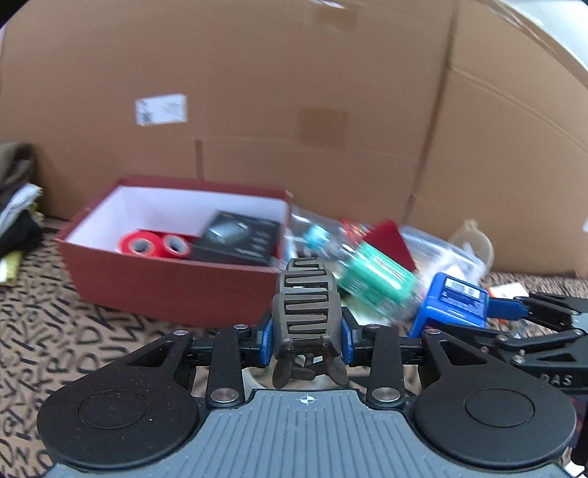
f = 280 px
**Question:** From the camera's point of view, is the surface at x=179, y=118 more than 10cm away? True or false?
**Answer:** True

